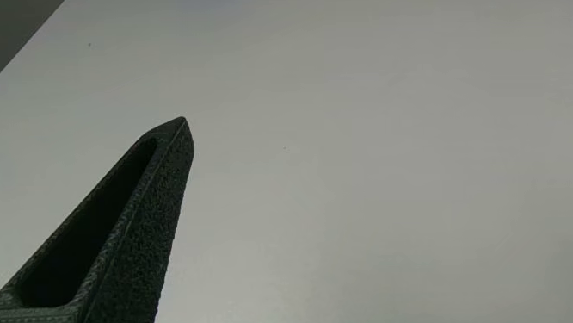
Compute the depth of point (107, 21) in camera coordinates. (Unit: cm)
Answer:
47.6 centimeters
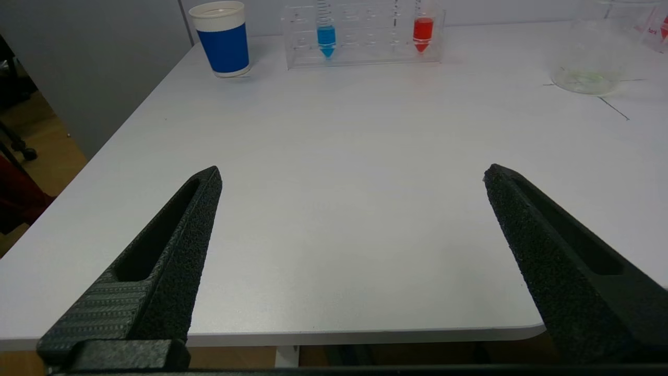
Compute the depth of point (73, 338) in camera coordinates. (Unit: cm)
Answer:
6.1 centimeters
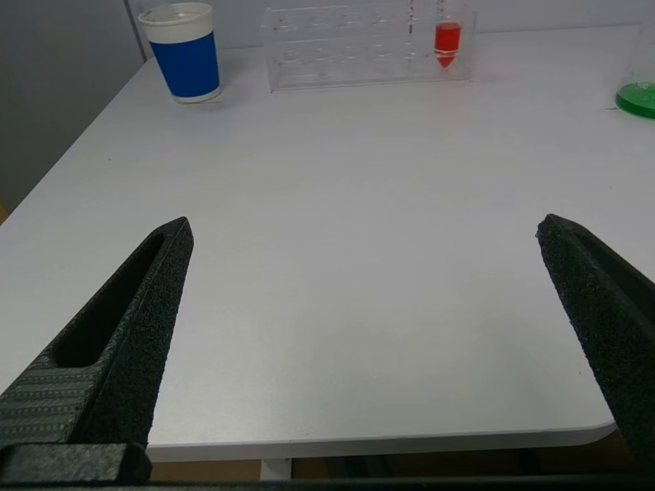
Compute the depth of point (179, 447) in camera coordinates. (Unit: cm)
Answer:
21.5 centimeters
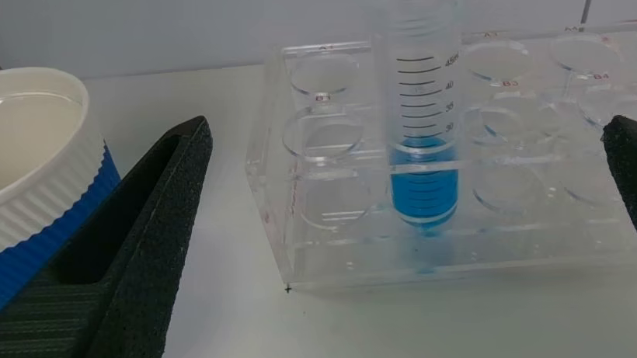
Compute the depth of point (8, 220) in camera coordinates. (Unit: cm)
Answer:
17.6 centimeters
